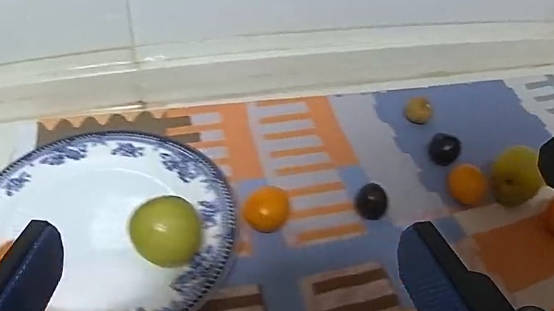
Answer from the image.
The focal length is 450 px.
### Would the left arm have the shorter reach to the green apple located at <164, 227>, if arms stood at the photo's left and right edges?
yes

### Were the green apple located at <164, 227> exchanged with an item placed at the very middle of the picture, in which direction, left or right, would the item be carried?
left

